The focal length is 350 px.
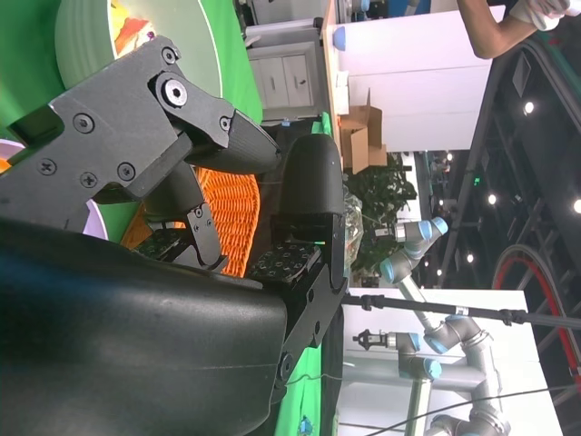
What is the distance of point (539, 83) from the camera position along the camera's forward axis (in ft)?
14.41

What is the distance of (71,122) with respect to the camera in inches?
3.31

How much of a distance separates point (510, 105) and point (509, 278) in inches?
108.08

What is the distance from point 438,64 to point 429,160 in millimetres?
3383

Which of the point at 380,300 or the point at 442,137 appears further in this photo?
the point at 442,137

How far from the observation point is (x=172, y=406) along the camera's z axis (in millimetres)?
76

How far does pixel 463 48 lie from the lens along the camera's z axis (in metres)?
2.38

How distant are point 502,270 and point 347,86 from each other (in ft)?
15.88

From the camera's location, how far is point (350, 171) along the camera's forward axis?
2.79 meters

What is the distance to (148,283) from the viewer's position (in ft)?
0.24

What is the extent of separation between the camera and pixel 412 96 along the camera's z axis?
266.6 cm

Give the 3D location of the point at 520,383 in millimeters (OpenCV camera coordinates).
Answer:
(1139, 842, 1765)

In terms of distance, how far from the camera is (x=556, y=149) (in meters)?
4.09

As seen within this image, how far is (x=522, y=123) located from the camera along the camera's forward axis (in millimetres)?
4840

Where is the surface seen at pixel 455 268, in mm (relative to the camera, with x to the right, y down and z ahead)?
(2653, 850, 5838)

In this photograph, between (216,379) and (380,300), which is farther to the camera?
(380,300)

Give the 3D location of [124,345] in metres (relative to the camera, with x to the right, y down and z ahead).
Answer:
(-0.033, 0.025, 0.067)

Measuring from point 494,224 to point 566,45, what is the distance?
8.768 feet

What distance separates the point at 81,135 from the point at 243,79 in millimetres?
751

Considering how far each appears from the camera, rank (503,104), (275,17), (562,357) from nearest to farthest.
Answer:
(275,17)
(562,357)
(503,104)

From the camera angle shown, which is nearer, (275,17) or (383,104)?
(275,17)

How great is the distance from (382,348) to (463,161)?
4.95m

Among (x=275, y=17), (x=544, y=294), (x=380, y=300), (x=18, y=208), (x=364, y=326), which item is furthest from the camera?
(x=544, y=294)
